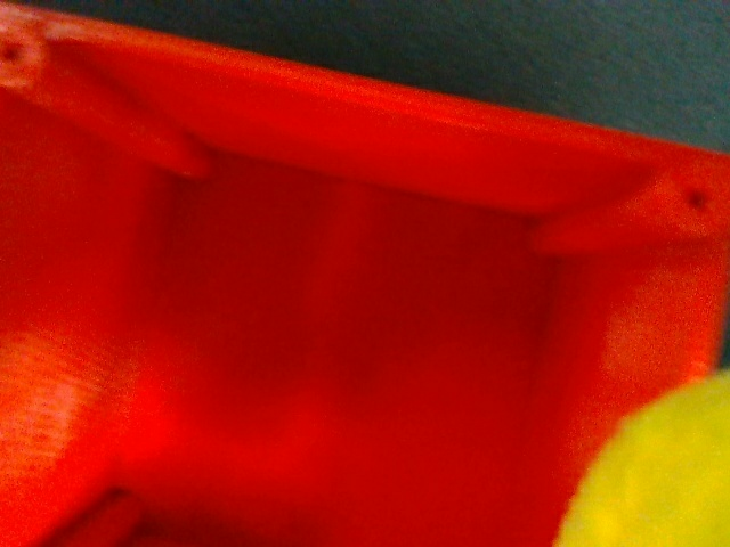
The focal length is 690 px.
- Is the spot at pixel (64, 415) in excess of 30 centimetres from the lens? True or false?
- false
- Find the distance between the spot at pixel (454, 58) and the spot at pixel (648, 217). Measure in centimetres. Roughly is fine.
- ~9 centimetres
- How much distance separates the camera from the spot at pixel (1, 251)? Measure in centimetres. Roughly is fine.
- The depth is 10 centimetres.
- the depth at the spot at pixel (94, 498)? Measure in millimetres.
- Around 157 millimetres.
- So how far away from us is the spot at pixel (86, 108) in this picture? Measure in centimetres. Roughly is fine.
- About 10 centimetres from the camera.
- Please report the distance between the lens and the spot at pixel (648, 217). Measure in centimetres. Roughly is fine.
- The spot at pixel (648, 217) sits about 9 centimetres away.
